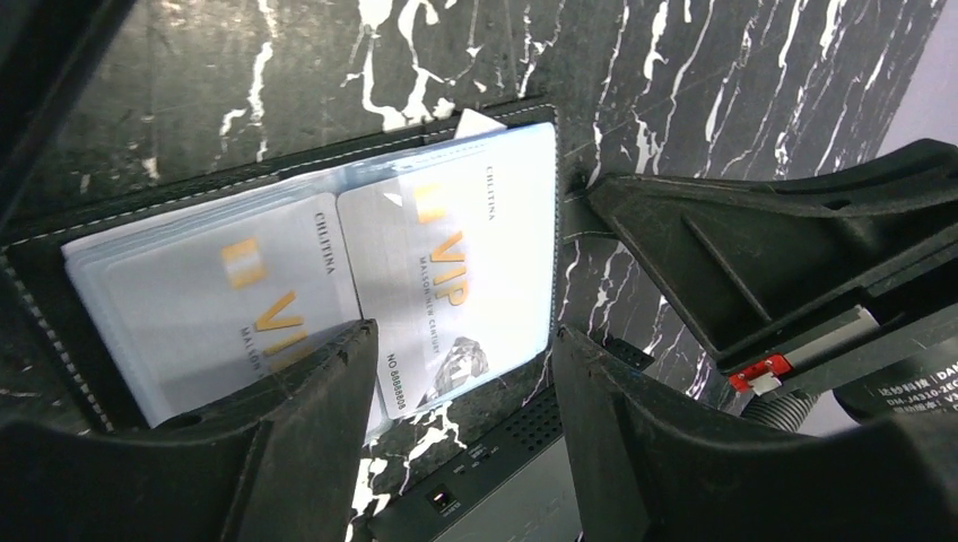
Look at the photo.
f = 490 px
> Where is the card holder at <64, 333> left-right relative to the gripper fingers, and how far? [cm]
Looks like 8.6cm left.
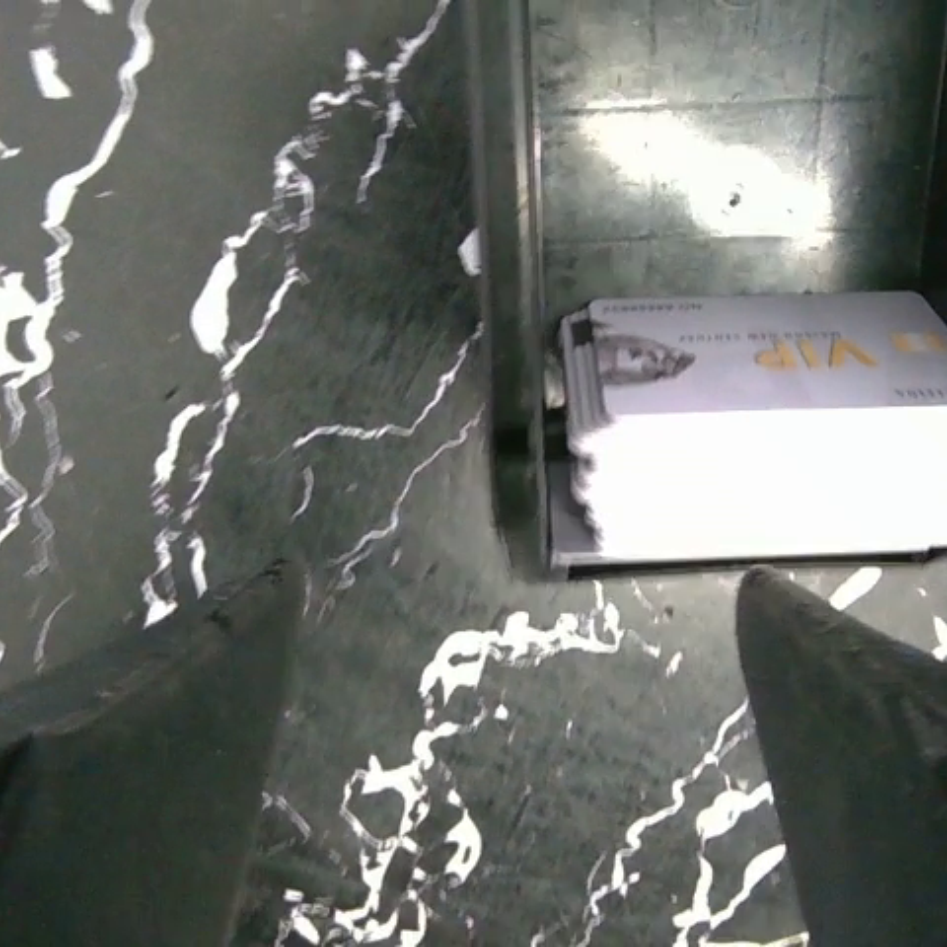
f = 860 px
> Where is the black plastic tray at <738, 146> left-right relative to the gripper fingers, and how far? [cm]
Looks like 5.4cm right.
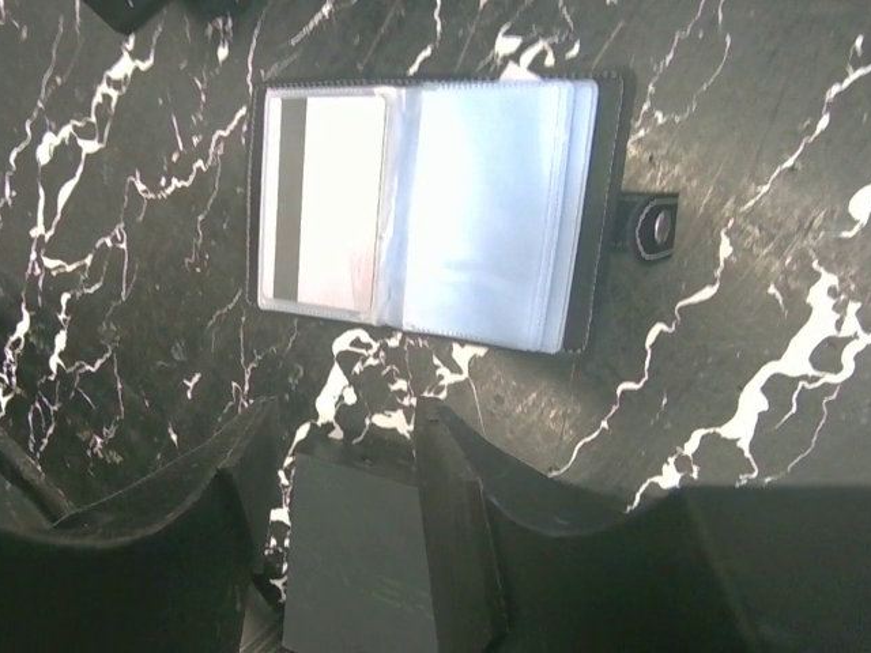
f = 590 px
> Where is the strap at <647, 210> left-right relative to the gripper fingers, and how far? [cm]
Looks like 10.5cm right.
